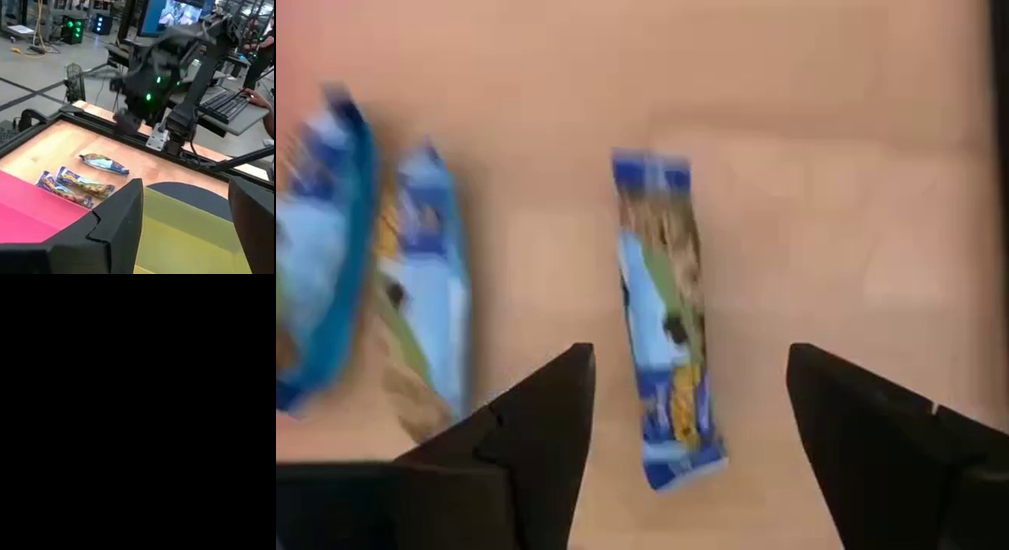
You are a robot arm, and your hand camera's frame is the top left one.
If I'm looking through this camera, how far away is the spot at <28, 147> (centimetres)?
66 cm.

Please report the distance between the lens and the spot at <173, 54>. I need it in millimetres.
479 mm.

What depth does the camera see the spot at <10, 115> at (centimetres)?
242 cm.

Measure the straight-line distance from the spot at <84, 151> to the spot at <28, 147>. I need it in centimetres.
13 cm.

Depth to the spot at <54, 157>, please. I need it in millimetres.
649 mm.

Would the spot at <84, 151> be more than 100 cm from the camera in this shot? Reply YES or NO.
NO.

